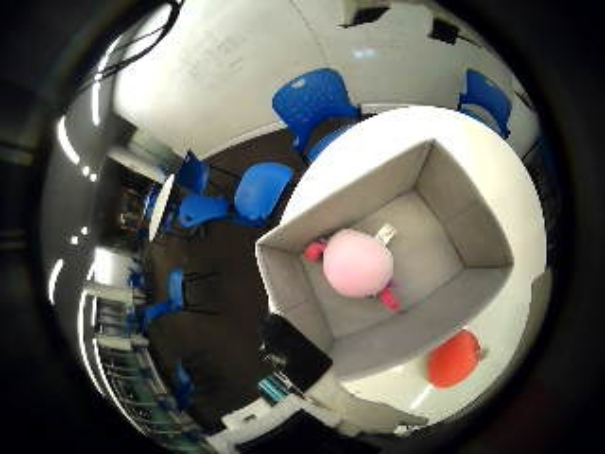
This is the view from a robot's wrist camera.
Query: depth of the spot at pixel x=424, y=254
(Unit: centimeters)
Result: 22.2 cm
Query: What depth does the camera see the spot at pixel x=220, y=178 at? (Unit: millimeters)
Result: 2169 mm
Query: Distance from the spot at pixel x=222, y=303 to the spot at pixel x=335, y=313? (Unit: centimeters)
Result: 172.9 cm
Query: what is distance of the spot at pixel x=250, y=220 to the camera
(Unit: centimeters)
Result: 75.8 cm
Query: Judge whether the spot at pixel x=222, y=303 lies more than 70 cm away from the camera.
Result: yes
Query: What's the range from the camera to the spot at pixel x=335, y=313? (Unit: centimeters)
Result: 26.5 cm
